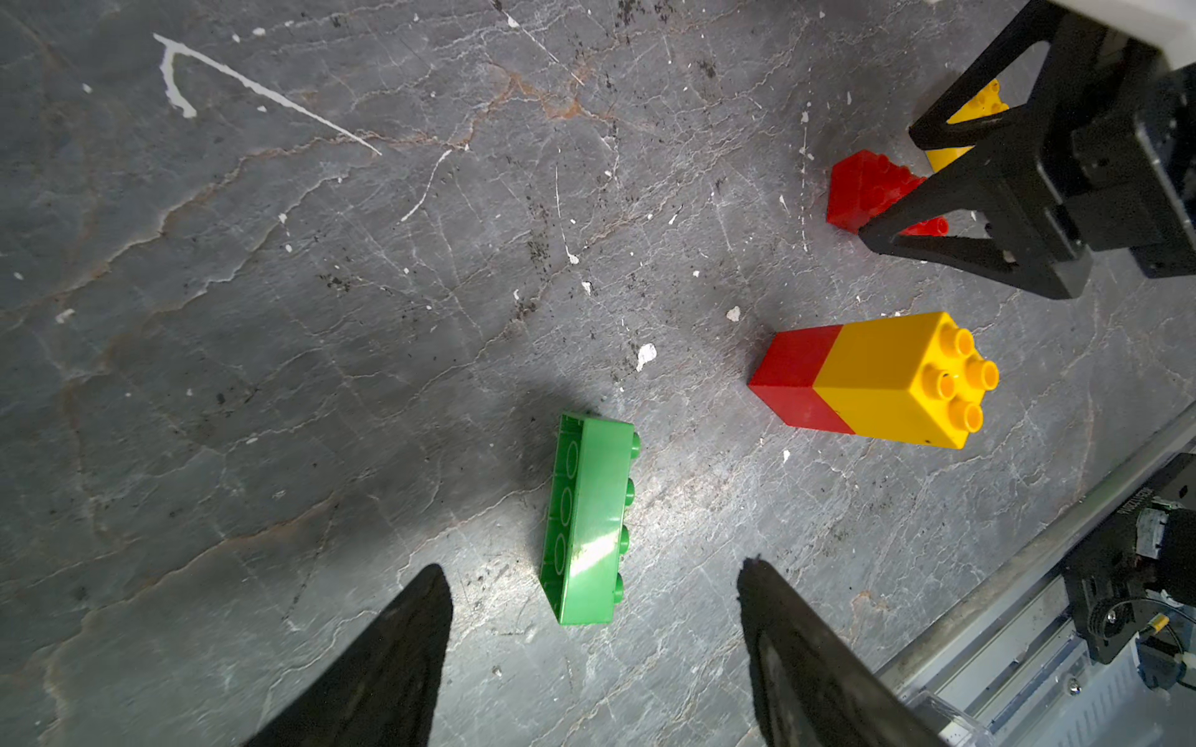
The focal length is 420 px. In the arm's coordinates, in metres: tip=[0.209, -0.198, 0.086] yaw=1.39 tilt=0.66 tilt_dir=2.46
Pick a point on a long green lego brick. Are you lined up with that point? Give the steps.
Long green lego brick: pixel (587, 538)
Going straight down, the gripper lands at: (531, 512)
Error right in the image ≈ 0.013 m
Error up in the image ≈ -0.002 m
Image right, in the arm's axes = (cos(yaw), sin(yaw)) = (cos(1.39), sin(1.39)) = (0.180, 0.984)
Image up, in the arm's axes = (-sin(yaw), cos(yaw)) = (-0.984, 0.180)
Move = error right × image right + error up × image up = 0.013 × (0.180, 0.984) + (-0.002) × (-0.984, 0.180) = (0.004, 0.012) m
Target = tip + move = (0.209, -0.198) + (0.004, 0.012) = (0.213, -0.186) m
Length of the move = √(0.004² + 0.012²) = 0.013 m
Lined up (within 0.02 m)? 0.013 < 0.02, so yes
